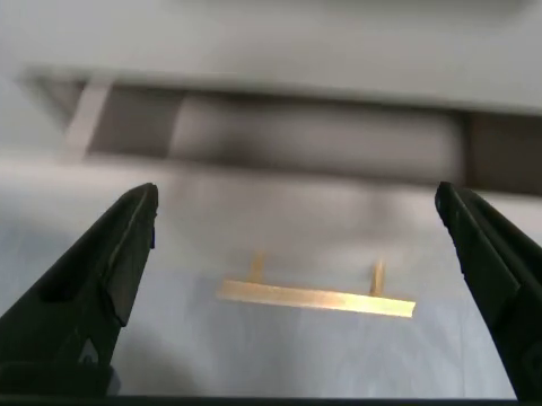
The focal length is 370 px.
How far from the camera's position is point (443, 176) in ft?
1.206

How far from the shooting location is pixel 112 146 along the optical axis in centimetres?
28.0

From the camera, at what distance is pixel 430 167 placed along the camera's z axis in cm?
37.2

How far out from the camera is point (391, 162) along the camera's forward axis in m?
0.376

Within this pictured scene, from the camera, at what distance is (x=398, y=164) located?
375 mm

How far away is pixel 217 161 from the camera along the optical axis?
38.6cm

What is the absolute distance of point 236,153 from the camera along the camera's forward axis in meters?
0.391

